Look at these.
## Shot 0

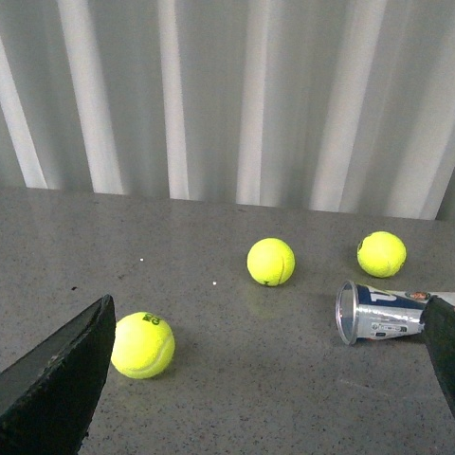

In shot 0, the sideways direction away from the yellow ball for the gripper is right.
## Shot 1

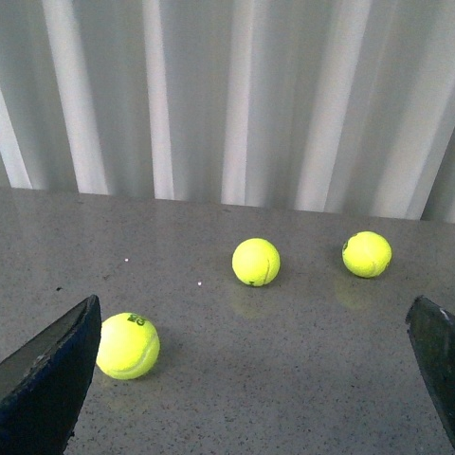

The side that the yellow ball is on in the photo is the left.
